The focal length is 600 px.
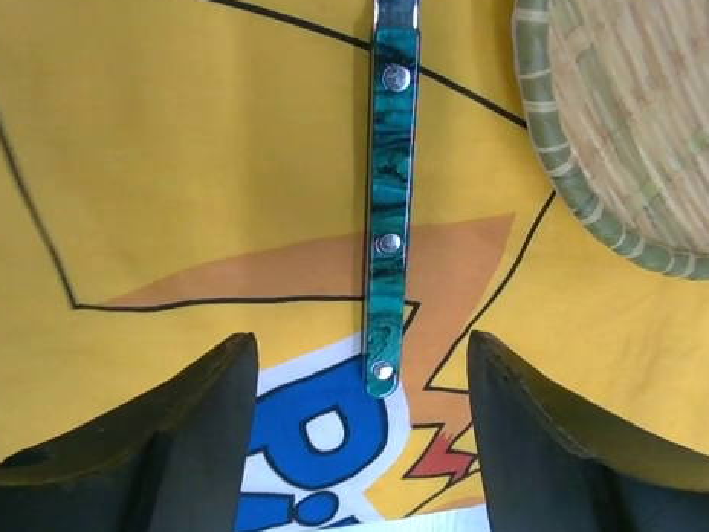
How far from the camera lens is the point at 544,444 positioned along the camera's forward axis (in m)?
0.084

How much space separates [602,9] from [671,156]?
0.169 ft

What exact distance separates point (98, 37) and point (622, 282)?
17.8 cm

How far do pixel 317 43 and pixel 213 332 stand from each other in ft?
0.287

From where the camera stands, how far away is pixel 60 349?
0.170 meters

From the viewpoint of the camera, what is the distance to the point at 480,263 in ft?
0.625

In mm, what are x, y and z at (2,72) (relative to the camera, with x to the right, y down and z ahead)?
(-81, -44, 137)

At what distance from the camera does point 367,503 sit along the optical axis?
22.7 cm

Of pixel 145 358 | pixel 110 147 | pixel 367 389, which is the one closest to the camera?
pixel 110 147

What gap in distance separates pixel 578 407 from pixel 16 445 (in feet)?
0.546

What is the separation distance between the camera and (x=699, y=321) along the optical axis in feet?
0.739

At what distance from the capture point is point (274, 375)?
7.53 inches

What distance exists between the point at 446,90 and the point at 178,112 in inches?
2.81

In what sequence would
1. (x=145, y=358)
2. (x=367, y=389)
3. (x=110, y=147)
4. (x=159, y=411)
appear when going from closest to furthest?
(x=159, y=411) → (x=110, y=147) → (x=145, y=358) → (x=367, y=389)

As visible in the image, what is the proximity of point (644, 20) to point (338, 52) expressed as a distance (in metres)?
0.083

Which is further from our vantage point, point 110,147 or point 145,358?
point 145,358

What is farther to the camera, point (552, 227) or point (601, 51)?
point (552, 227)

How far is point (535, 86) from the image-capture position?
0.150 metres

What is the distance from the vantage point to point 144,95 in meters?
0.146

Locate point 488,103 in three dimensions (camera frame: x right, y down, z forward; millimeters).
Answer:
(37, -45, 167)

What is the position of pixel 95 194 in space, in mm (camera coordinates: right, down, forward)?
(-67, -18, 153)

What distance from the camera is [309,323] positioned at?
0.186 meters

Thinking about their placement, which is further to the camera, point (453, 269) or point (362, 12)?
point (453, 269)
